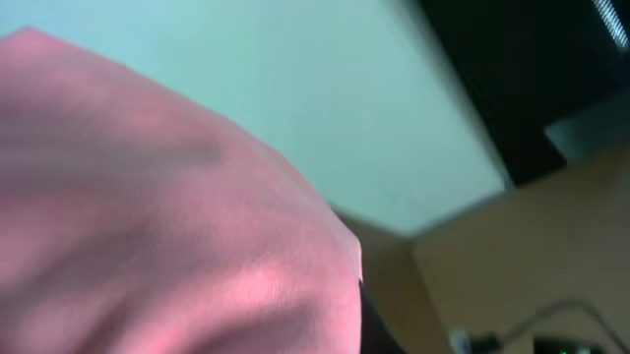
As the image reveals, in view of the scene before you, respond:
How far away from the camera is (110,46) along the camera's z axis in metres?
0.340

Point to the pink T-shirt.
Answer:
[148,216]

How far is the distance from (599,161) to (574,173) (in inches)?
2.67

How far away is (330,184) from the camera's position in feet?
2.298

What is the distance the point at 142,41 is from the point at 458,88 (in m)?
0.486

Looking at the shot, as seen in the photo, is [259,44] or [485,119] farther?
[485,119]

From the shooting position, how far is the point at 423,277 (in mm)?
1068

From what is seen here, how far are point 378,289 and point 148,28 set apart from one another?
0.698 metres

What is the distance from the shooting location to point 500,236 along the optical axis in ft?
3.233

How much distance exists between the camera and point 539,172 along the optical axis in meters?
0.988

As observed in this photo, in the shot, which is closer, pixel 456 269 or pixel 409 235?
pixel 456 269

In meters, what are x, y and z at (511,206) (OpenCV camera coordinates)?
(0.611, 0.089, 0.995)

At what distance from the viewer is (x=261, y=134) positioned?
1.680 ft

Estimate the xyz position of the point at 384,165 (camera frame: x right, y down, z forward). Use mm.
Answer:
(148, -26, 699)

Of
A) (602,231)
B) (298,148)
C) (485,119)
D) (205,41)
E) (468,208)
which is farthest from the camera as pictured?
(468,208)

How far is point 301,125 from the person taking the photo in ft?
1.709

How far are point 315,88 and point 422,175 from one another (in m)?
0.436

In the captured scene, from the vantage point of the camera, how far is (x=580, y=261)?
875mm
